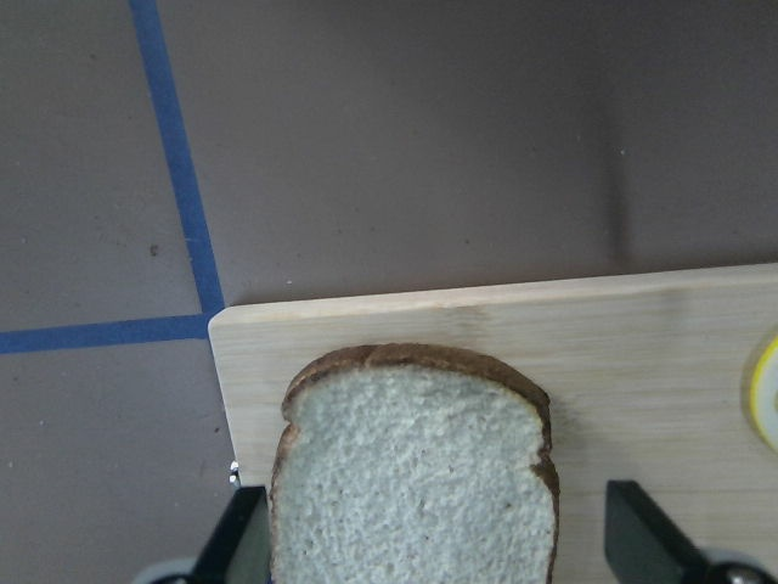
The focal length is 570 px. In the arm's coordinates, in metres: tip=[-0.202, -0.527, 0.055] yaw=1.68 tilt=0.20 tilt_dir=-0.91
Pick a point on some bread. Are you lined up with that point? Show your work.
Bread: at (415, 475)
Where the gripper would land: (441, 450)
Error right in the picture ≈ -0.009 m
Error up in the picture ≈ -0.010 m
Picture right, in the arm's axes = (cos(yaw), sin(yaw)) = (cos(1.68), sin(1.68)) = (-0.109, 0.994)
Picture up, in the arm's axes = (-sin(yaw), cos(yaw)) = (-0.994, -0.109)
Move = error right × picture right + error up × picture up = -0.009 × (-0.109, 0.994) + (-0.010) × (-0.994, -0.109) = (0.011, -0.008) m
Goal = tip + move = (-0.202, -0.527) + (0.011, -0.008) = (-0.191, -0.535) m
Distance to move = √(0.011² + (-0.008)²) = 0.014 m
Lined up (within 0.02 m)? 0.014 < 0.02, so yes
